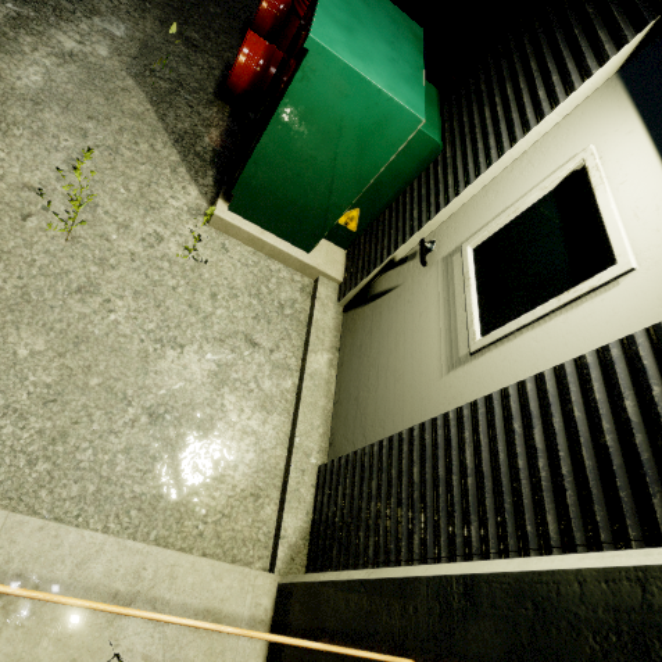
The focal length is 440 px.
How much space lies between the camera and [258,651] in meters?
2.24

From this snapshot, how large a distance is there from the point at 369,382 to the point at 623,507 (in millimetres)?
1813

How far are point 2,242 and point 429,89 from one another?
3.30 m

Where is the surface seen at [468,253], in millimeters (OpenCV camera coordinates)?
(795, -444, 2789)

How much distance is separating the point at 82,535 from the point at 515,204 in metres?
2.87

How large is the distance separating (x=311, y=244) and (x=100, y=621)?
10.0ft

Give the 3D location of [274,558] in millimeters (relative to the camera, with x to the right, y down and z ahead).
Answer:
(-359, 1420, 2619)

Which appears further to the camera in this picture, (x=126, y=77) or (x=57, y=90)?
(x=126, y=77)

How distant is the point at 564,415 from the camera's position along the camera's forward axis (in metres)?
1.74

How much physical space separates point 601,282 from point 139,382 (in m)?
2.49

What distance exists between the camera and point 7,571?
5.88 feet

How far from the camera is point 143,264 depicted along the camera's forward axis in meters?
3.15

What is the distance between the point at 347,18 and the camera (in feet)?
10.1

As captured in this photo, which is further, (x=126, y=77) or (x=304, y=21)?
(x=126, y=77)

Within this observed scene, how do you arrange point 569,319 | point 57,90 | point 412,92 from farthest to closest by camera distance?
point 57,90
point 412,92
point 569,319

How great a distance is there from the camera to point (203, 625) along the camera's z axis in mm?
1189

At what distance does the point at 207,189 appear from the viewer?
3.88 m

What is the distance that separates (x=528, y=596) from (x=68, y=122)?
407 centimetres

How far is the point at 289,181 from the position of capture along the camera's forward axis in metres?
3.43

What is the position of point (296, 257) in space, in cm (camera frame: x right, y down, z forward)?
(-32, -62, 390)

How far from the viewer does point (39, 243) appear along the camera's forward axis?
2776 mm

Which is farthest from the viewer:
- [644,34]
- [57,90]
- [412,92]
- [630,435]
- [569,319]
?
[57,90]

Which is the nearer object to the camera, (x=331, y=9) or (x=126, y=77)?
(x=331, y=9)
